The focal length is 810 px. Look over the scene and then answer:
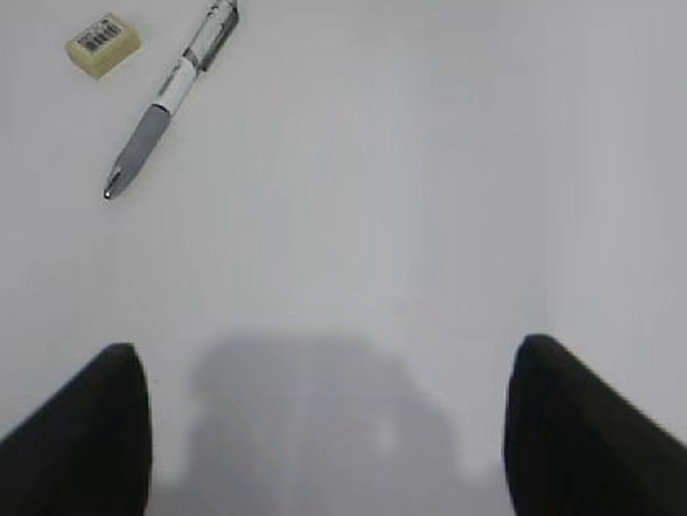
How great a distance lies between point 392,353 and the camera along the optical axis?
348 millimetres

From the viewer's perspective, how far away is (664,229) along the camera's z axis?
375 mm

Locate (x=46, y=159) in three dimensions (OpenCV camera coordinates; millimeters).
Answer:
(-144, -48, 393)

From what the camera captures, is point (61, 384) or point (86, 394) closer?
point (86, 394)

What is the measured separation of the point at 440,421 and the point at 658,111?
0.196 meters

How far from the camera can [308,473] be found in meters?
0.326

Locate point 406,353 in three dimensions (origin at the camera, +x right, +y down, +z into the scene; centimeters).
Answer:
(2.7, 4.1, 34.8)

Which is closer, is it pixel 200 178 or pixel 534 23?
pixel 200 178

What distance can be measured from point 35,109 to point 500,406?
10.54 inches

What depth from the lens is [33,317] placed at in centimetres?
35.6

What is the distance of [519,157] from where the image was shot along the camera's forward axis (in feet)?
1.290

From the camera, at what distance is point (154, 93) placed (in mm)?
411

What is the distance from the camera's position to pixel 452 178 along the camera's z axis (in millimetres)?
388

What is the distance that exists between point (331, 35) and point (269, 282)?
0.148 meters

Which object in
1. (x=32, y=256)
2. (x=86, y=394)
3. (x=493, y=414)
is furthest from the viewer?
(x=32, y=256)

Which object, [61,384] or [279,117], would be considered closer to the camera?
[61,384]

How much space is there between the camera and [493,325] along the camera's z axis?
35.4cm

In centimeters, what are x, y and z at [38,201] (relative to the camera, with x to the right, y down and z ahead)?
(-14.4, -2.7, 38.2)

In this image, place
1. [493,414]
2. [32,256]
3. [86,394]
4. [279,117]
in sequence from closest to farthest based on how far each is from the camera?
[86,394], [493,414], [32,256], [279,117]

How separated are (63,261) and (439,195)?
0.176 m

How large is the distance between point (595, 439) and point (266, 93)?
344mm

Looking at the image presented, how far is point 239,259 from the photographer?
36.9 centimetres

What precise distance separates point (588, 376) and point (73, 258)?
306mm
